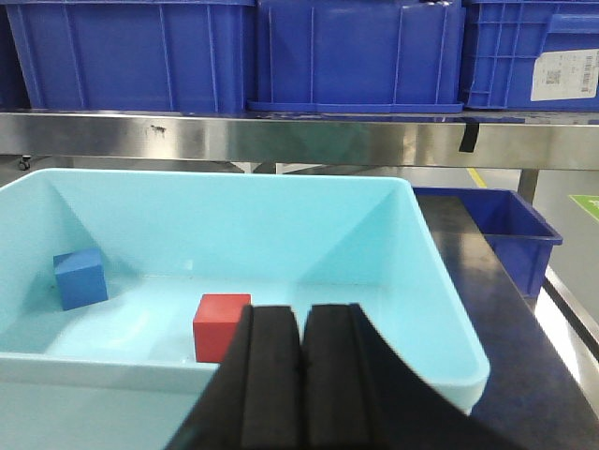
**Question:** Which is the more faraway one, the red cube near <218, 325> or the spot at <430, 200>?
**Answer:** The spot at <430, 200>.

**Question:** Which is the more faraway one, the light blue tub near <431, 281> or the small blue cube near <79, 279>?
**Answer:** The small blue cube.

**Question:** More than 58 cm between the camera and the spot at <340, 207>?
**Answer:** No.

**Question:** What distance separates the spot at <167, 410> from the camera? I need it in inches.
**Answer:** 7.5 in.

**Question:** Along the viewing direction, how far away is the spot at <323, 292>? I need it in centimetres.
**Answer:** 40.6 cm.

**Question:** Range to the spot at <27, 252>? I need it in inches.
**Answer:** 14.9 in.

